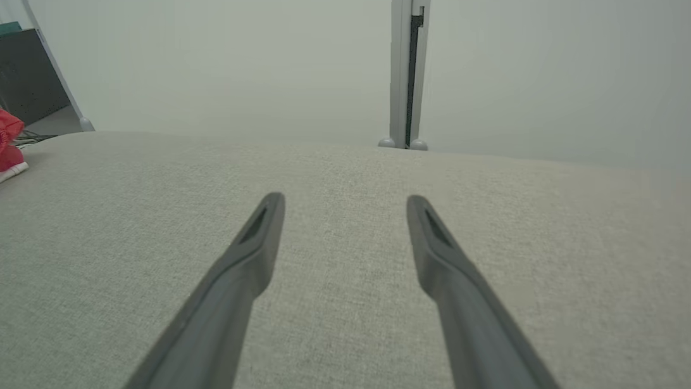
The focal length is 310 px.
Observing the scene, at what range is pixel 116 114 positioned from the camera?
2.935 ft

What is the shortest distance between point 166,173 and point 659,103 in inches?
30.15

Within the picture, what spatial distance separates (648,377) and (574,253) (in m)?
0.089

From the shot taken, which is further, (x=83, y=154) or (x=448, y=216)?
(x=83, y=154)

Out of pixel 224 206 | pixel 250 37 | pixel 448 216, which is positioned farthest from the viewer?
pixel 250 37

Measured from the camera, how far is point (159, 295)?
8.34 inches

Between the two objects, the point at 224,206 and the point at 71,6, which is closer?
the point at 224,206

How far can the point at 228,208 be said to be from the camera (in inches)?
11.33

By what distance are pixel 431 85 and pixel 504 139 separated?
182mm

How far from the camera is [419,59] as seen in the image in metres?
0.578

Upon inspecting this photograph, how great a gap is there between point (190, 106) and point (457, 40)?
0.651m

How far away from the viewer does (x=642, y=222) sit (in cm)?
25.0

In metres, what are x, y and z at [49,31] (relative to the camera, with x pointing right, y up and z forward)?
(-0.808, 0.442, 0.793)

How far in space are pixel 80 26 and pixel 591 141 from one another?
3.959 ft

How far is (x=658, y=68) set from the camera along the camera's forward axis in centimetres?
46.6

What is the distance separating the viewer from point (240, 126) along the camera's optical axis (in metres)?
0.776

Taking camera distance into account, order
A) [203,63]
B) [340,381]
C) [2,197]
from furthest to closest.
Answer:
[203,63] → [2,197] → [340,381]

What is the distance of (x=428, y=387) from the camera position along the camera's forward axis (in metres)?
0.158

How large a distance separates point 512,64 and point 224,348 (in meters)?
0.628

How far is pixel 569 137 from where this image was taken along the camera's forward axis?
56.9 cm

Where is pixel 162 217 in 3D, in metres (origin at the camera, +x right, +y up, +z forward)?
(-0.167, -0.021, 0.281)

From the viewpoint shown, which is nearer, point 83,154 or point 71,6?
point 83,154

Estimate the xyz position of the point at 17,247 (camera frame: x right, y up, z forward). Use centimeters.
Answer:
(-29.0, -4.7, 26.2)
